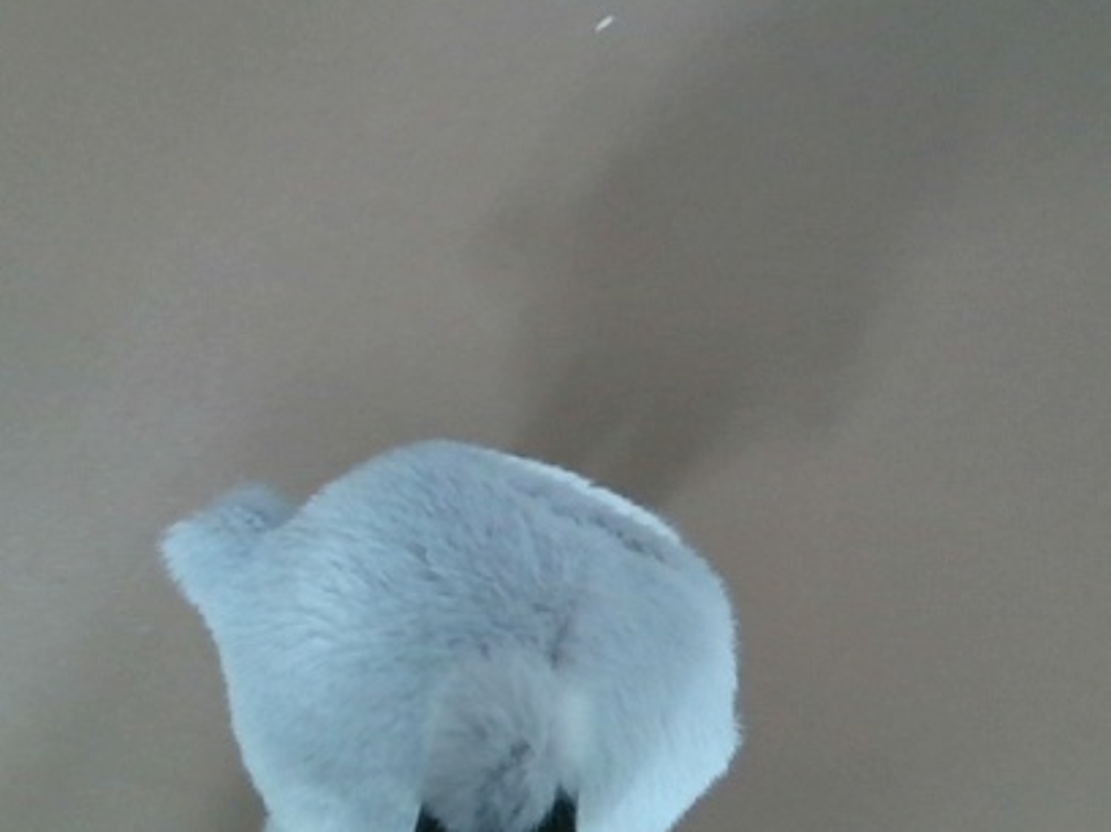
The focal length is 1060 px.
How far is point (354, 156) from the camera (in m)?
0.295
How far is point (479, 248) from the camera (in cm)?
30.3
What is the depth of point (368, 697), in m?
0.172
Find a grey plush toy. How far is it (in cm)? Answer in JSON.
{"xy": [474, 637], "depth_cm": 16.8}
